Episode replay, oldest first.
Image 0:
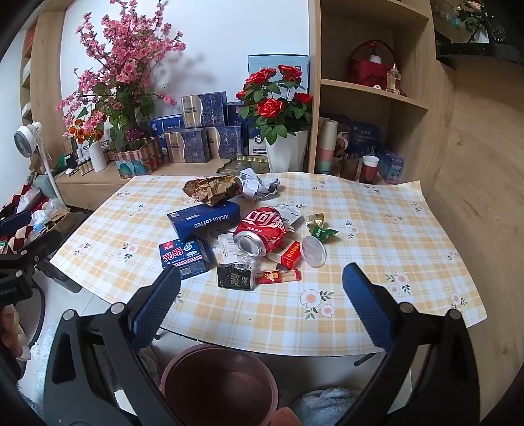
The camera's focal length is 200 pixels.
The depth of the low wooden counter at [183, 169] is 880 millimetres.
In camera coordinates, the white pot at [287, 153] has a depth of 693 millimetres.
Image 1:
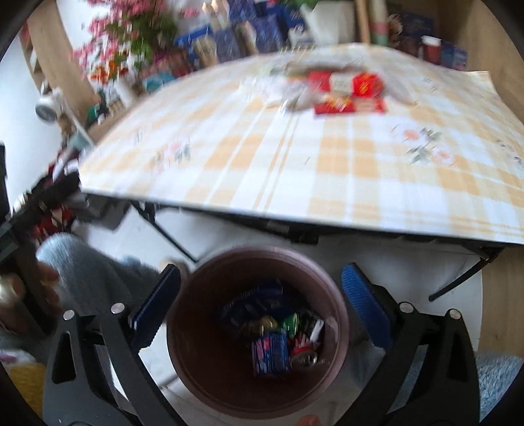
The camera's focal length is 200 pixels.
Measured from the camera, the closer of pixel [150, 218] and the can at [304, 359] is the can at [304, 359].
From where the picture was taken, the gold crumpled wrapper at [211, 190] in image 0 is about 422 millimetres away.
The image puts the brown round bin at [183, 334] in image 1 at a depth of 260 millimetres.
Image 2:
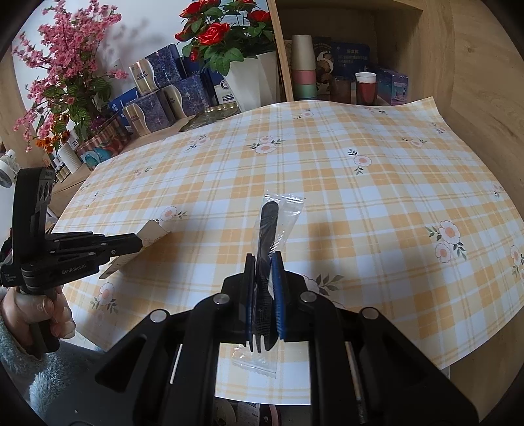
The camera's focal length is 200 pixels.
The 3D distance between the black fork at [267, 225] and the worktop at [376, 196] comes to 183 millimetres.
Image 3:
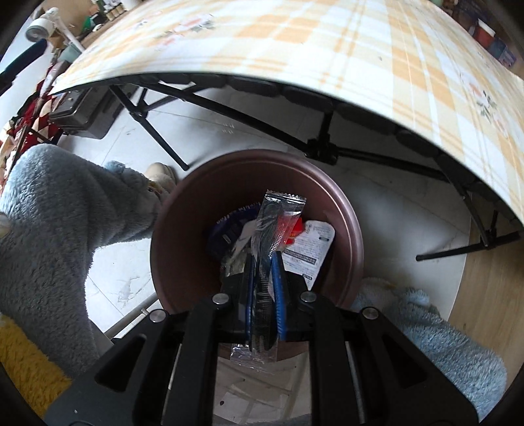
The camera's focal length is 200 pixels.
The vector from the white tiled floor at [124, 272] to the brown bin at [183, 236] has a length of 543 millimetres.
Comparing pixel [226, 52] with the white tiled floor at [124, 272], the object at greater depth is the white tiled floor at [124, 272].
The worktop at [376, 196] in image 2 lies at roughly 240 millimetres from the camera.
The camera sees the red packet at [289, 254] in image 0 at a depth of 380 millimetres.
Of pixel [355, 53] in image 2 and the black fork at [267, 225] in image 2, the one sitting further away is pixel [355, 53] in image 2.
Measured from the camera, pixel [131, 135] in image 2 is 794 millimetres away.
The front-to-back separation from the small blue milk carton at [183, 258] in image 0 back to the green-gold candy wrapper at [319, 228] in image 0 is 81 millimetres.
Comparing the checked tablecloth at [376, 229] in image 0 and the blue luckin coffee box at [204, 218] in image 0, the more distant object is the checked tablecloth.
